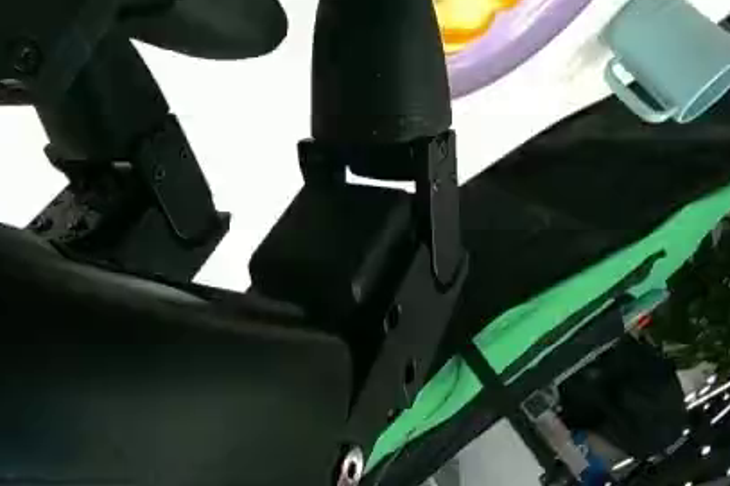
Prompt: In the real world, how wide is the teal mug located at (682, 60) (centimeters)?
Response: 11.6 cm

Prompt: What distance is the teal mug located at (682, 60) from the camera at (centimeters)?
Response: 54.7 cm

